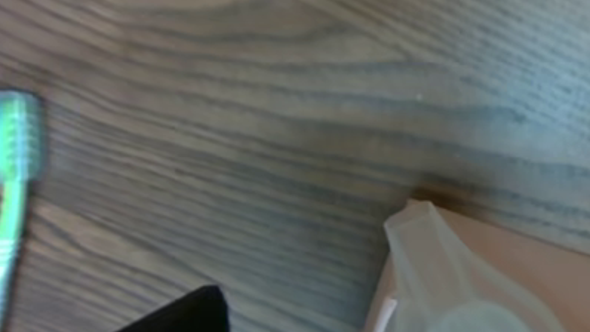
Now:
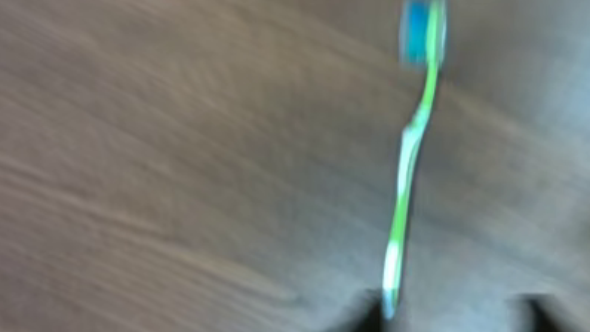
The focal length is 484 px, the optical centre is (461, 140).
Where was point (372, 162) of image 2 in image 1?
out of view
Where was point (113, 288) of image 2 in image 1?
out of view
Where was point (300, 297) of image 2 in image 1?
out of view
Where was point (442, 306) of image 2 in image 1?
out of view
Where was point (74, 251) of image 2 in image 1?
out of view
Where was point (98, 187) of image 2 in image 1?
out of view
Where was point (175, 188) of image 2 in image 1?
out of view
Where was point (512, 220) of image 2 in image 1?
out of view
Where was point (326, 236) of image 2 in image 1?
out of view
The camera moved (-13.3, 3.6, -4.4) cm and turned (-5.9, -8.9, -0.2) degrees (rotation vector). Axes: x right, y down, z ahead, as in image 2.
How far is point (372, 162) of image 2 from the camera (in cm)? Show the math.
Same point in image 1: out of view, so can't triangulate
Depth ≈ 28.4 cm
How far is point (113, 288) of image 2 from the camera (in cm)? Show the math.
Same point in image 1: out of view, so can't triangulate
Depth ≈ 31.9 cm
